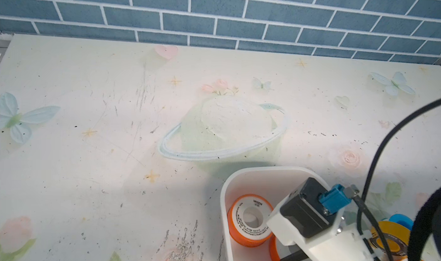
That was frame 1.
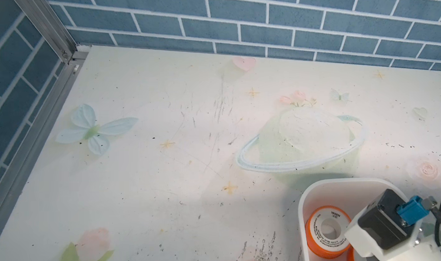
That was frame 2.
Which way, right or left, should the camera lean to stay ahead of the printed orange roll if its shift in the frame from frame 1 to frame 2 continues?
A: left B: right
B
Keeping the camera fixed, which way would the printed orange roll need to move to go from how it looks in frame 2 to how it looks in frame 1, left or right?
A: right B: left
B
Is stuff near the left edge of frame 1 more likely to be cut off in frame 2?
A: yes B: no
B
